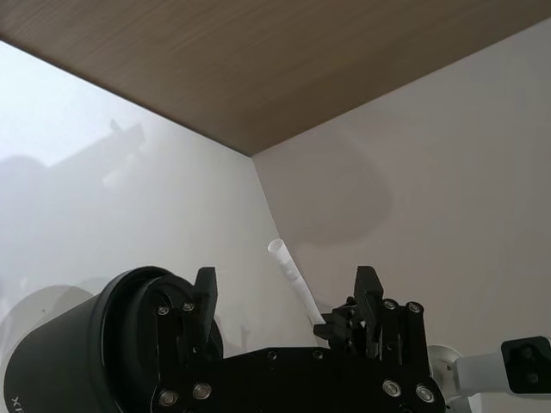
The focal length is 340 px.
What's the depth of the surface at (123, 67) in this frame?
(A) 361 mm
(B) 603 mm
A
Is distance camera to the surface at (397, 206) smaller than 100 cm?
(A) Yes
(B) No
A
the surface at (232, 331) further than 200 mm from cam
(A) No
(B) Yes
B
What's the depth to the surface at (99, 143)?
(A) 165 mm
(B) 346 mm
B
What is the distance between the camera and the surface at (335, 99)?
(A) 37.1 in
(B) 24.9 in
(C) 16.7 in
B
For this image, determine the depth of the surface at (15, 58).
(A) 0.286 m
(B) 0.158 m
A
